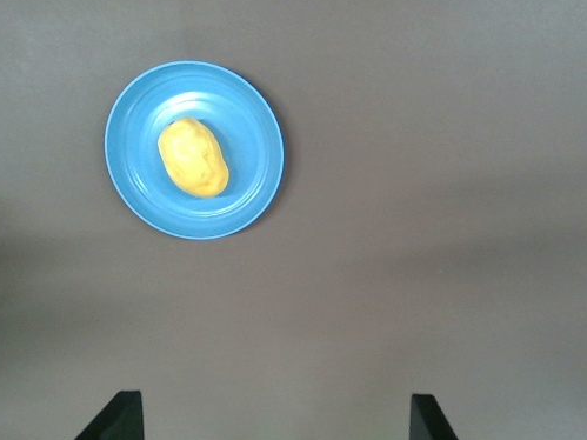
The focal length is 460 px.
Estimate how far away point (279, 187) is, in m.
0.55
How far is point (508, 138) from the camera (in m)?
0.54
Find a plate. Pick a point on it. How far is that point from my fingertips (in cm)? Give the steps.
Where the fingertips would meet: at (281, 404), depth ~ 16.4 cm
Plate: at (205, 92), depth ~ 50.3 cm
Ahead = object depth - fingertip depth = 50.3 - 16.4 = 33.9 cm
Right of the fingertips ~ -10.6 cm
Down from the fingertips ~ -22.1 cm
Distance = sqrt(ahead**2 + right**2 + down**2) = sqrt(33.9**2 + (-10.6)**2 + (-22.1)**2) = 41.8 cm
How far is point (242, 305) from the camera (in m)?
0.59
